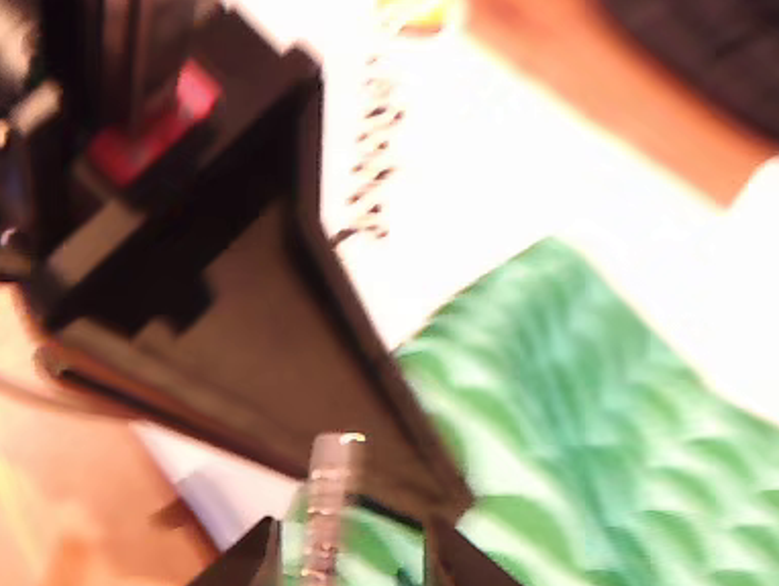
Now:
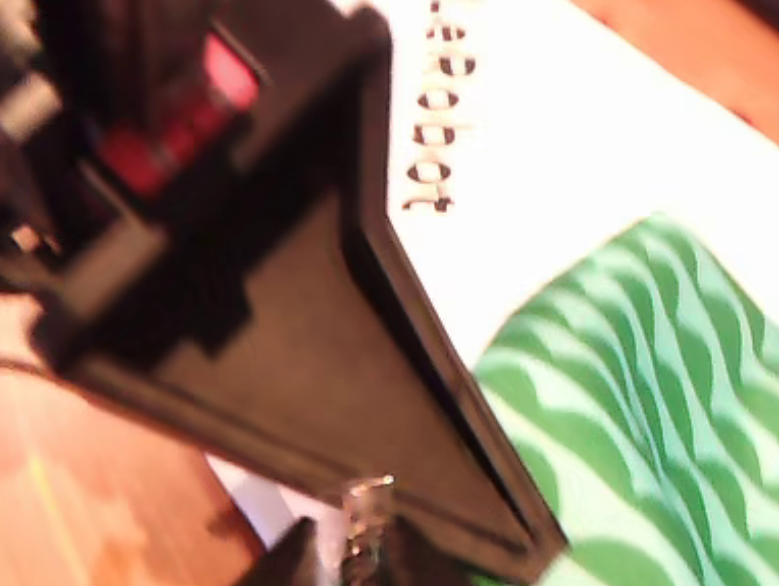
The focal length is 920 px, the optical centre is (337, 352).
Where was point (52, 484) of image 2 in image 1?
[9, 483]
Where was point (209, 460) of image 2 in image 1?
[158, 459]
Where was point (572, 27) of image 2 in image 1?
[493, 80]
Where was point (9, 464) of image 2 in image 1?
out of view
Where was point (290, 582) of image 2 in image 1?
on the gripper
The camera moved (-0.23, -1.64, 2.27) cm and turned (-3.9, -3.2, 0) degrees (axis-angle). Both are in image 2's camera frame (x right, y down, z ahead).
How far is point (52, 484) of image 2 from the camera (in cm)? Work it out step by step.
Match in image 1: (9, 483)
Lens distortion: small
Without the rotation = (9, 483) rotated by (3.9, 3.2, 0) degrees = (68, 418)
Disparity in y = 418 - 484 = -66 px
Pixels from centre = 418 - 352 = 66 px
Depth = (focal length × move down - pixels from centre × move ahead) / disparity = (920 × (-1.64) - 66 × 2.27) / (-66) = (-1508.8 - 149.82) / (-66) = -1658.62 / (-66) = 25.1 cm
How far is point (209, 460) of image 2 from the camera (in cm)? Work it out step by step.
Match in image 1: (158, 459)
Lens distortion: small
Without the rotation = (158, 459) rotated by (3.9, 3.2, 0) degrees = (212, 395)
Disparity in y = 395 - 460 = -65 px
Pixels from centre = 395 - 352 = 43 px
Depth = (focal length × move down - pixels from centre × move ahead) / disparity = (920 × (-1.64) - 43 × 2.27) / (-65) = (-1508.8 - 97.61) / (-65) = -1606.41 / (-65) = 24.7 cm
